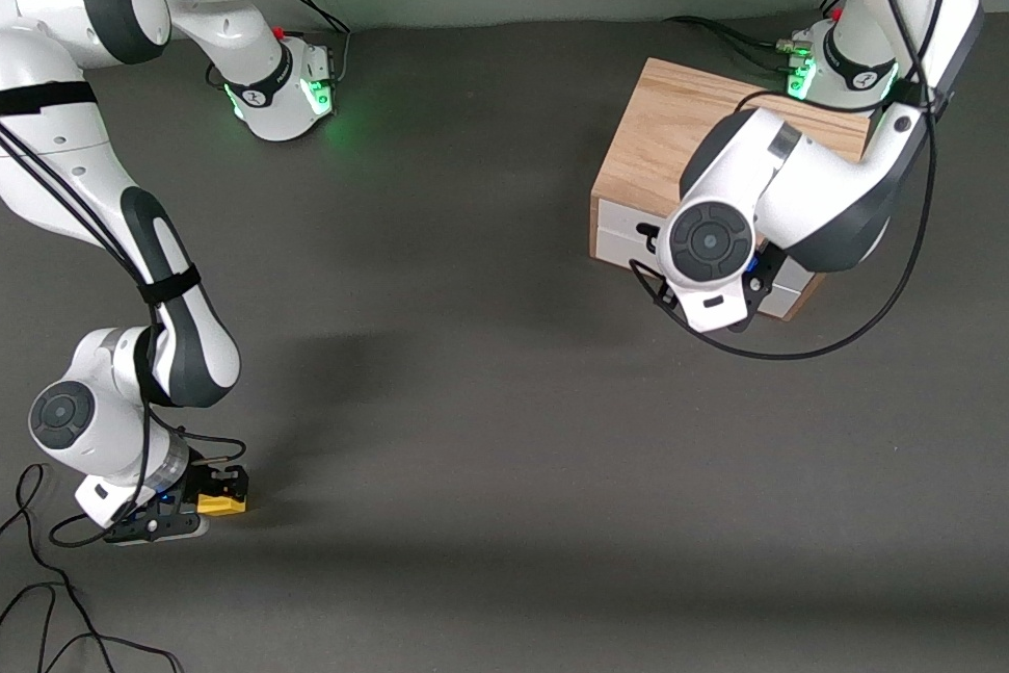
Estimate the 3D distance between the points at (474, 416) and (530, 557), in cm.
22.9
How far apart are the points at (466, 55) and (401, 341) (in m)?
0.58
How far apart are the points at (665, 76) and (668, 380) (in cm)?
46.4
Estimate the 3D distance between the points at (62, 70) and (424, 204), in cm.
61.1
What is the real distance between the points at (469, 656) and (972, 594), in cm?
70.9
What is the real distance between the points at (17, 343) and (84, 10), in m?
0.74
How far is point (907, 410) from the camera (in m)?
1.04
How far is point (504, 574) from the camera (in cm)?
98.5
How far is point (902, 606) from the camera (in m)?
0.94
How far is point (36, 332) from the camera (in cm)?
115.6
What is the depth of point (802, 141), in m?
0.59
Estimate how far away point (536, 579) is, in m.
0.98
